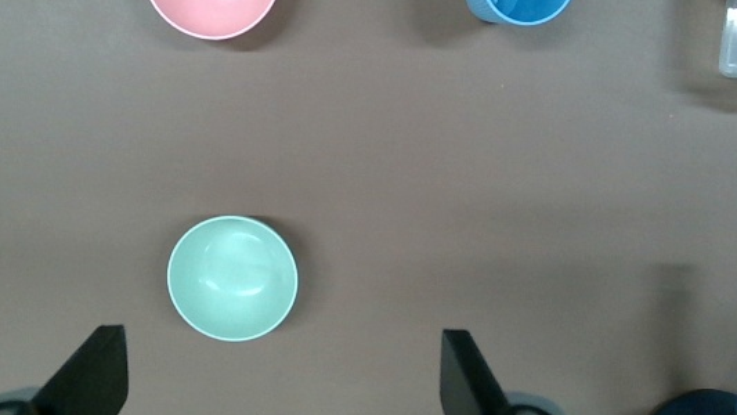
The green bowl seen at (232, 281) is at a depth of 23.5 inches.
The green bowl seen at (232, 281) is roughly 5.3 inches across.
